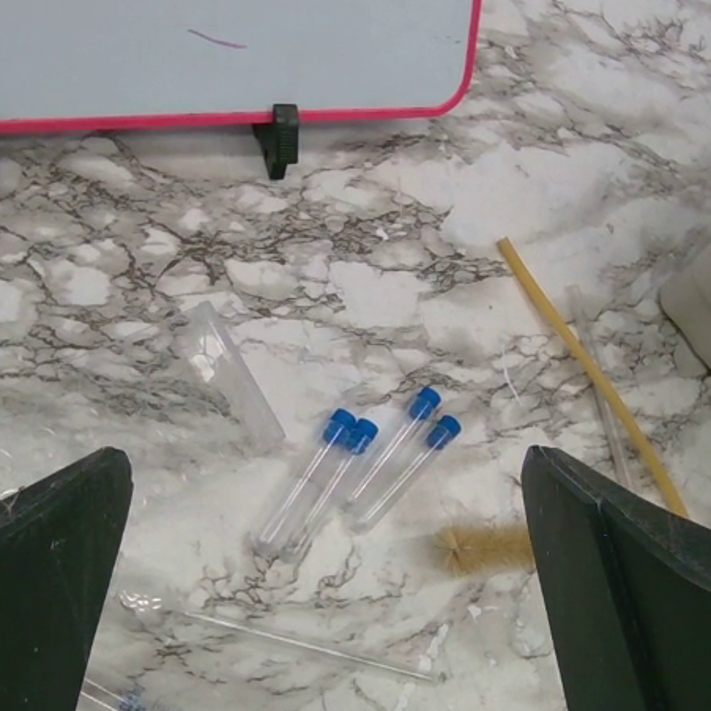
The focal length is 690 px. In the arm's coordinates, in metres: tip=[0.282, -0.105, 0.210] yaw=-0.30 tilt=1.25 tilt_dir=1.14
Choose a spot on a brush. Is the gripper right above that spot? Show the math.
Brush: at (483, 549)
Going straight down, the gripper lands at: (189, 552)
Error right in the picture ≈ 0.159 m
Error up in the picture ≈ 0.007 m
Picture right, in the arm's axes = (cos(yaw), sin(yaw)) = (cos(-0.30), sin(-0.30)) = (0.955, -0.296)
Picture up, in the arm's axes = (-sin(yaw), cos(yaw)) = (0.296, 0.955)
Move = error right * picture right + error up * picture up = 0.159 * (0.955, -0.296) + 0.007 * (0.296, 0.955) = (0.154, -0.040) m
New position = tip + move = (0.282, -0.105) + (0.154, -0.040) = (0.436, -0.145) m
Distance to move = sqrt(0.154^2 + (-0.040)^2) = 0.159 m
Lined up (within 0.02 m)? 0.159 >= 0.02, so no
